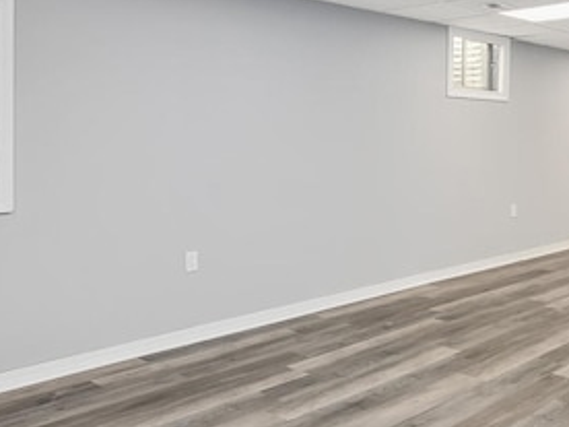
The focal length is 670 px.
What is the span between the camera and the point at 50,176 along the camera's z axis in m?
4.10

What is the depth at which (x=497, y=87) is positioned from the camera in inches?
258

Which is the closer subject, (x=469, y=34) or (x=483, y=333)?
(x=483, y=333)

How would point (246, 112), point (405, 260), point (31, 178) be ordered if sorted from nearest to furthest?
point (31, 178)
point (246, 112)
point (405, 260)

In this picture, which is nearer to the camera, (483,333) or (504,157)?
(483,333)

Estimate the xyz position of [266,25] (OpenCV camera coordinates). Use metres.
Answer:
(-0.11, -1.34, 4.81)

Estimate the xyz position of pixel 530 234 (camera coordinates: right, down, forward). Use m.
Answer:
(2.69, 0.24, 7.06)

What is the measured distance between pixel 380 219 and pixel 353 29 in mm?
1587

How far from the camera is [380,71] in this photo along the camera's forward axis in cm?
549

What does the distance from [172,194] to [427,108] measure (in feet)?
8.27

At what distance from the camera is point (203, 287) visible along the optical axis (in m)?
4.74

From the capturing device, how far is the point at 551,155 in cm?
719

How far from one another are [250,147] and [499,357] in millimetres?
2199

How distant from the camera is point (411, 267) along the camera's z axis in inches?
234

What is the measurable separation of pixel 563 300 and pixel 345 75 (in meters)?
2.56

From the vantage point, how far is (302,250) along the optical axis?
17.0 feet

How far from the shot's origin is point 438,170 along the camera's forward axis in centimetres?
604

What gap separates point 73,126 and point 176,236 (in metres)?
0.94

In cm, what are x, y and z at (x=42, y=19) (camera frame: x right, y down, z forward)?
(-130, -108, 395)

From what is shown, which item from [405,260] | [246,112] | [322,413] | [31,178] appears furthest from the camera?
[405,260]

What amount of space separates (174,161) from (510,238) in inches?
152

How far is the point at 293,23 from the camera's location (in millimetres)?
4934

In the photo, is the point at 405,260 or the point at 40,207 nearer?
the point at 40,207
